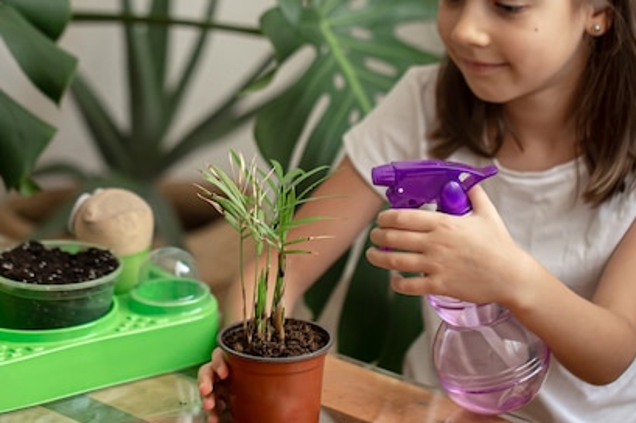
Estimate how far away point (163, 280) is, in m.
1.32
